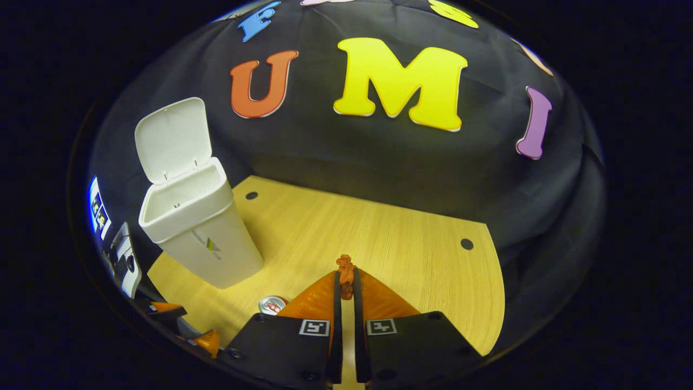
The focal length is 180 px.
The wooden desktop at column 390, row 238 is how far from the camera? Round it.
0.51 m
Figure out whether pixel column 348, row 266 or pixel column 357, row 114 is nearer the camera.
pixel column 348, row 266
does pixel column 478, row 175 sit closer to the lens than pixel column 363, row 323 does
no
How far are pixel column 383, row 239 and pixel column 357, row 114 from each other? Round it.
0.43 m
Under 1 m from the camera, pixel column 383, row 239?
yes
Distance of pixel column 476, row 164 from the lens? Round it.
0.41 m
